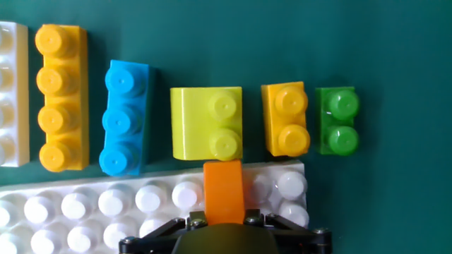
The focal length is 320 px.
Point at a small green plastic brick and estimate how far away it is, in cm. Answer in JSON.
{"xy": [336, 99], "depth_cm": 28.2}
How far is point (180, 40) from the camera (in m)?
0.30
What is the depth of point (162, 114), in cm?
31.1
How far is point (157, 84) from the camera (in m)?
0.31
